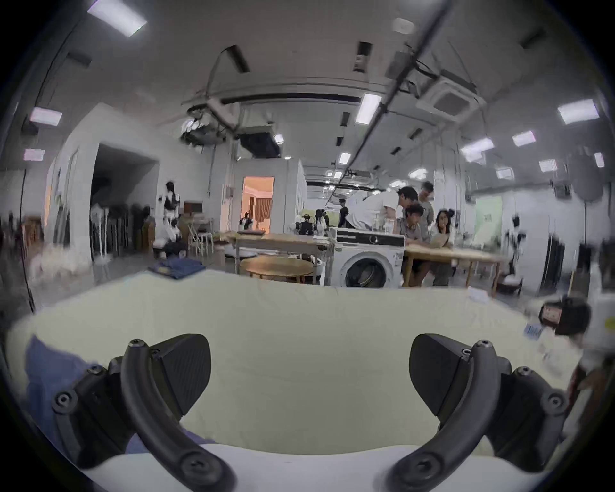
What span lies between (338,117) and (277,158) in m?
3.003

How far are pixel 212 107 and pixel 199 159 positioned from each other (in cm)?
247.3

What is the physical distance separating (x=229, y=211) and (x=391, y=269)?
6.012 metres

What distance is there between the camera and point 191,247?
3.932 metres

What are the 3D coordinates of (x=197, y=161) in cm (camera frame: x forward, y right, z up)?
(479.4, -354.9, 275.4)

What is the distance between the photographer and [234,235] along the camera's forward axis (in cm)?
147.0

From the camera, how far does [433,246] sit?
1715mm

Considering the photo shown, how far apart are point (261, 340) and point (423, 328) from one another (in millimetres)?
517

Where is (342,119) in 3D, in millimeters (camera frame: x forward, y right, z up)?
(6123, 1411, 5108)

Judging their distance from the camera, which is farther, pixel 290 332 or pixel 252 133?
pixel 252 133

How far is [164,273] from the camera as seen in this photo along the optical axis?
0.686m

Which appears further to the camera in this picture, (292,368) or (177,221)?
(177,221)

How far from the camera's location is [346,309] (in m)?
0.644

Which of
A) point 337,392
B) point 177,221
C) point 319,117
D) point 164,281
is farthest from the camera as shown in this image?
point 319,117

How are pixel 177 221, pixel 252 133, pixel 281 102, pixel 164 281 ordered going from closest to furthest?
pixel 164 281 → pixel 177 221 → pixel 252 133 → pixel 281 102

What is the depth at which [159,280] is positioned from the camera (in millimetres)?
635

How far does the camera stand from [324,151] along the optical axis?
27.563 ft

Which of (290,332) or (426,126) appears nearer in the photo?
(290,332)

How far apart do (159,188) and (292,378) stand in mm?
5166

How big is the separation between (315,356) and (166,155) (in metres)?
5.504

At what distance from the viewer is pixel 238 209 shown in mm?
6138

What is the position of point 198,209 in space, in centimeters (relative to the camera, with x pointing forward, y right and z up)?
(478.5, -326.6, 109.6)

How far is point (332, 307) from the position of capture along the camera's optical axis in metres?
0.657
